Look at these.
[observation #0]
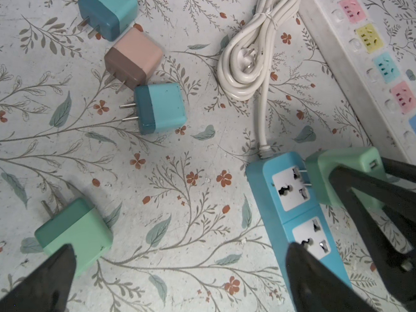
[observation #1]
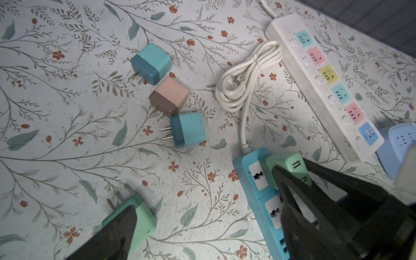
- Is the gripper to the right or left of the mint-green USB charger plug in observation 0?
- Left
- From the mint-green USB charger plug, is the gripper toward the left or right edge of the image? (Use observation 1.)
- Left
